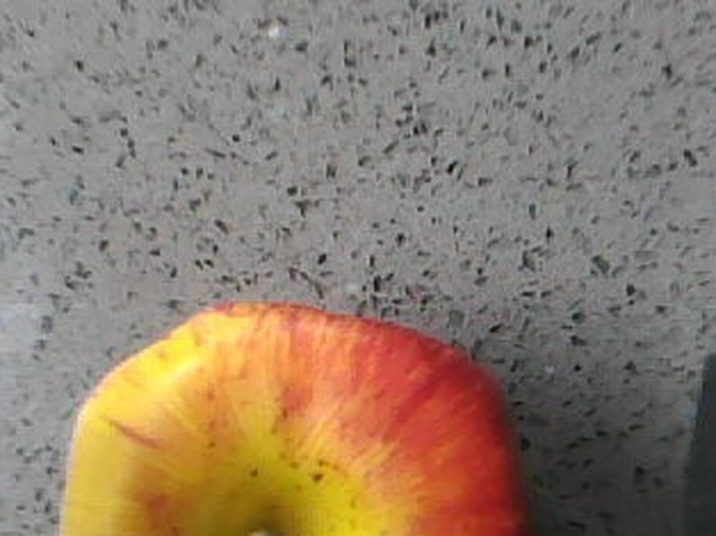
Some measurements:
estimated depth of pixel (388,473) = 145 mm
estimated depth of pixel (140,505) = 145 mm
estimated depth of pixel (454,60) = 220 mm
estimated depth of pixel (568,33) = 219 mm
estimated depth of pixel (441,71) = 220 mm
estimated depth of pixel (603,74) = 217 mm
